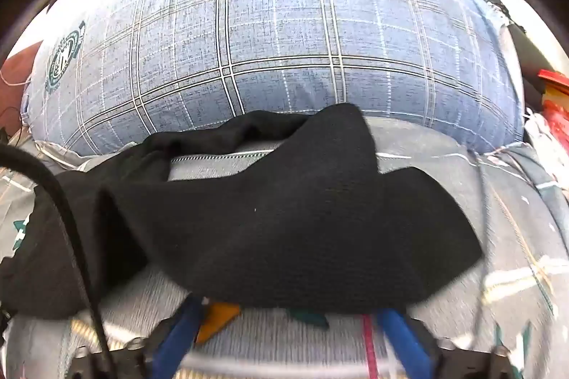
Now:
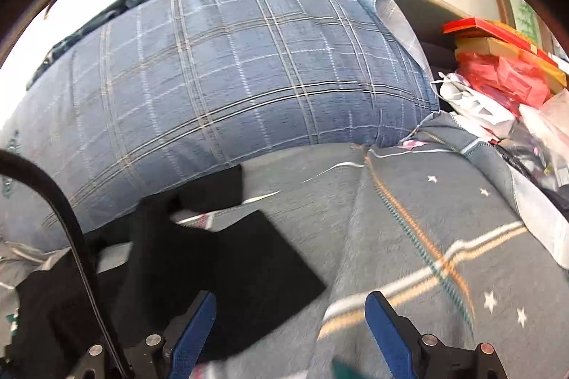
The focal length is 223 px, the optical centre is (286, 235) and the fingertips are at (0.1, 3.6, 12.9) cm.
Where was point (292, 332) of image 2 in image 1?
[461, 292]
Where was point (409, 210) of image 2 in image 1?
[515, 219]
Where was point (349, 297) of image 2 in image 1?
[498, 271]
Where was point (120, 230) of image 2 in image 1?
[207, 140]
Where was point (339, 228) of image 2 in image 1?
[474, 211]
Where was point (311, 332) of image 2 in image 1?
[472, 296]
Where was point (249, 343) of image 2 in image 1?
[436, 288]
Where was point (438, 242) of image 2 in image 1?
[534, 252]
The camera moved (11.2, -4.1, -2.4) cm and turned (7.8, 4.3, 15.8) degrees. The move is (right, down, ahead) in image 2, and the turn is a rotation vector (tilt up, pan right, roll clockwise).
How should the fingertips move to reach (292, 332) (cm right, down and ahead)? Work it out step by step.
Same point in image 1: (461, 292)
Lens distortion: too large to triangulate
Estimated depth ≈ 14.0 cm
Right of the camera ≈ 0.4 cm
Down from the camera ≈ 6.5 cm
Offset = (right, down, depth) - fingertips = (0.4, 6.5, 14.0) - (0.1, 3.6, 12.9) = (0.3, 2.9, 1.1) cm
Between the fingers? no
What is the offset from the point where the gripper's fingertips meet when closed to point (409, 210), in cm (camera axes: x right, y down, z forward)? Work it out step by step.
Same point in image 1: (515, 219)
Lens distortion: too large to triangulate
Estimated depth ≈ 19.6 cm
Right of the camera ≈ 12.3 cm
Down from the camera ≈ -2.5 cm
Offset = (right, down, depth) - fingertips = (12.3, -2.5, 19.6) - (0.1, 3.6, 12.9) = (12.2, -6.1, 6.7) cm
Between the fingers? no
